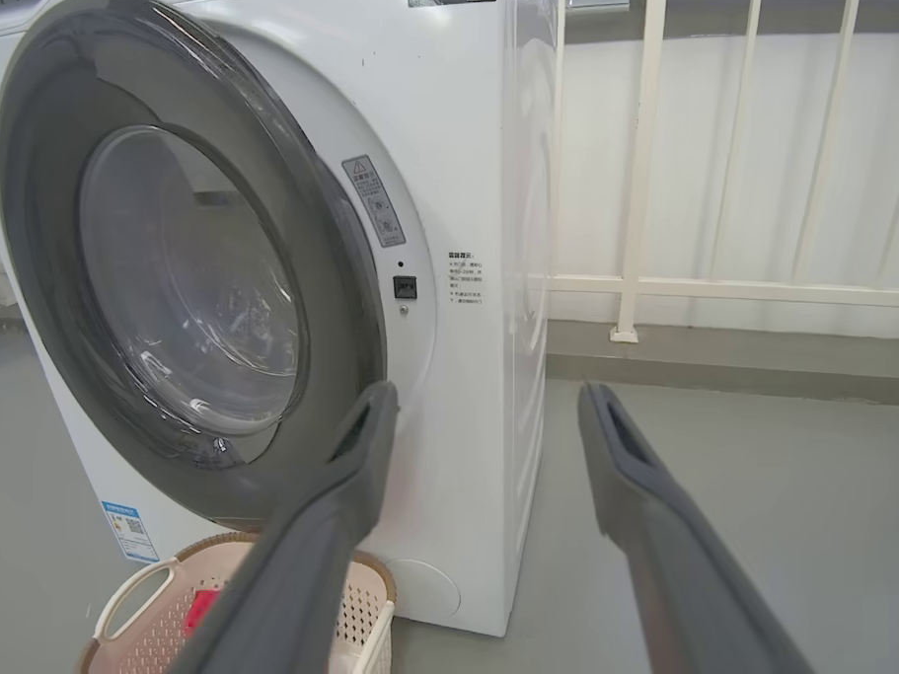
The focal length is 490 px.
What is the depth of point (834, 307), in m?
1.333
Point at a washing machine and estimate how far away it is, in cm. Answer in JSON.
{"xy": [256, 129], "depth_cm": 34.5}
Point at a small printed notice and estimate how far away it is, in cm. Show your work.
Pixel: (461, 262)
Endpoints: (465, 252), (465, 303)
Apparent size = 303 - 252 = 51 px
Real size ~ 4.5 cm
Depth = focal length * real size / apparent size = 490 * 4.5 / 51 = 43.2 cm
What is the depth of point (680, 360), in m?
1.236
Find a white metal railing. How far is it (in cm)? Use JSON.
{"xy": [628, 285], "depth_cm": 131.0}
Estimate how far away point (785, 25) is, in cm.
109.7
